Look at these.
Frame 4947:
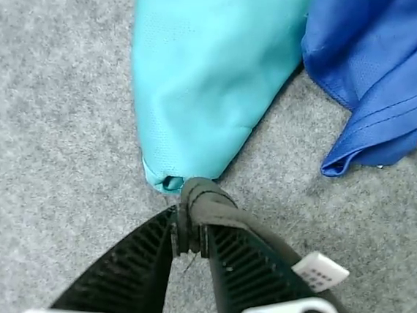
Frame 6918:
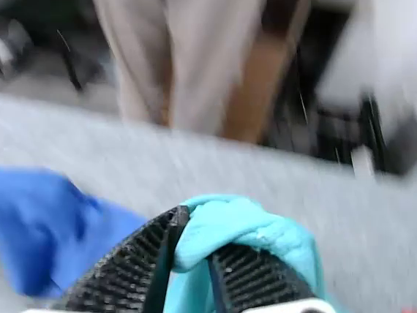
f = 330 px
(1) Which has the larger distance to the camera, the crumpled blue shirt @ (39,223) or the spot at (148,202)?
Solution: the spot at (148,202)
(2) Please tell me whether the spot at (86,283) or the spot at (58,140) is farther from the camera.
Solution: the spot at (58,140)
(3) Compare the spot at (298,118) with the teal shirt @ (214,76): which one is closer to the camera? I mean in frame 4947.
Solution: the teal shirt @ (214,76)
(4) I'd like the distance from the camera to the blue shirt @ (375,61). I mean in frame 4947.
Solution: approx. 17.9 cm
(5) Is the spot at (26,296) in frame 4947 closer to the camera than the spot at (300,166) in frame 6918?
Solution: yes
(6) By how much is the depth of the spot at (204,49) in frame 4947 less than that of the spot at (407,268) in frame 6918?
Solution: 21.6 cm
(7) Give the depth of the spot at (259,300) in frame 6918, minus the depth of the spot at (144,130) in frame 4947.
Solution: -8.3 cm
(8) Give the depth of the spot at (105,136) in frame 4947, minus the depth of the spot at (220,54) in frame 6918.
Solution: -44.9 cm
